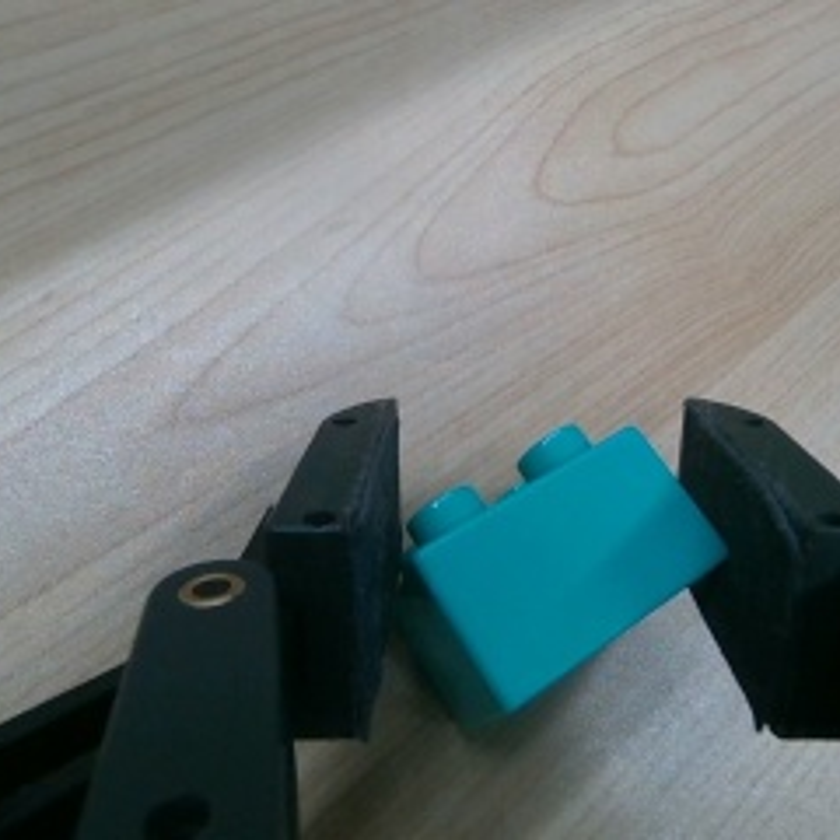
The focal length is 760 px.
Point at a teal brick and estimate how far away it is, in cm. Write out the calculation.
Position in the image: (547, 572)
Opposite edges: (495, 503), (600, 646)
Size in pixels = √((600 − 495)² + (646 − 503)²) = 177 px
Actual size ≈ 1.7 cm
Depth = focal length × actual size / size in pixels = 760 × 1.7 / 177 = 7.3 cm
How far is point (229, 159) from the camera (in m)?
0.130
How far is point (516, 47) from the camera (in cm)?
15.4
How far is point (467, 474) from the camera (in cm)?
11.7
